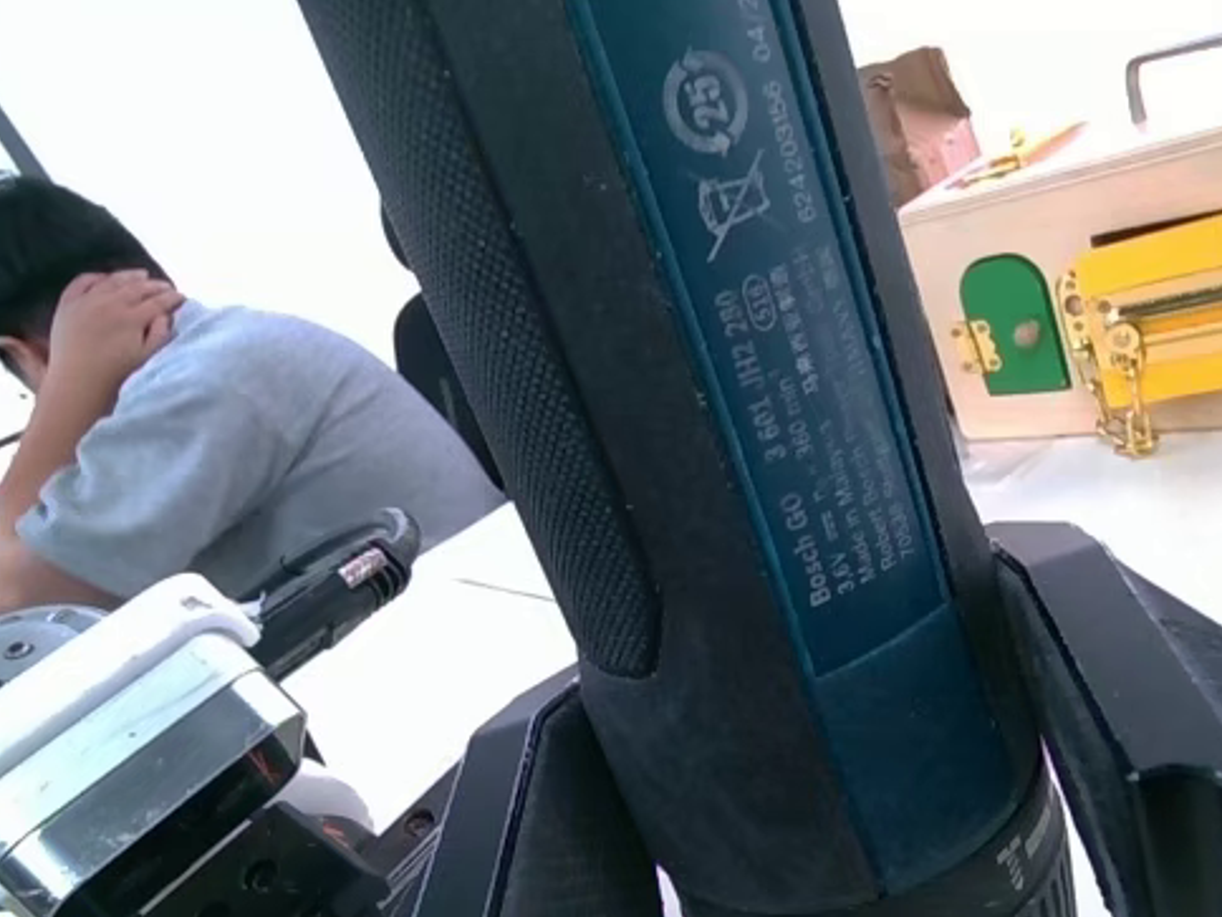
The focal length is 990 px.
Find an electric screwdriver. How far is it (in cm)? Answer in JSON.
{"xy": [629, 180], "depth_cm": 5.9}
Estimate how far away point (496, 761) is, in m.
0.078
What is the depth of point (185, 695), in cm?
12.9
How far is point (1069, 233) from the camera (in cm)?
39.7
